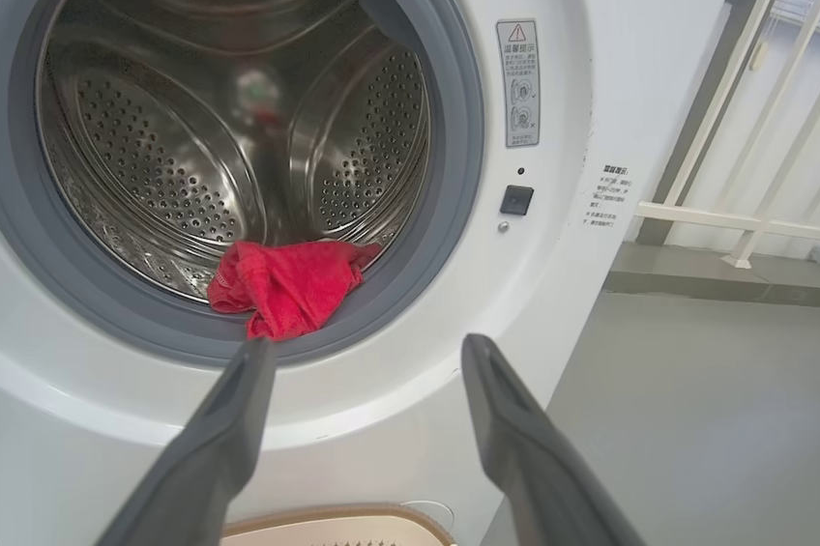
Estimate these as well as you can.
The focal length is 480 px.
What would the red cloth at <291, 281> measure tip to tip (centimetres)?
11.8
Does a 6 cm opening suffice to grasp the red cloth at <291, 281> across its width?
No
What's nearer the camera in this picture, the red cloth at <291, 281> or the washing machine?
red cloth
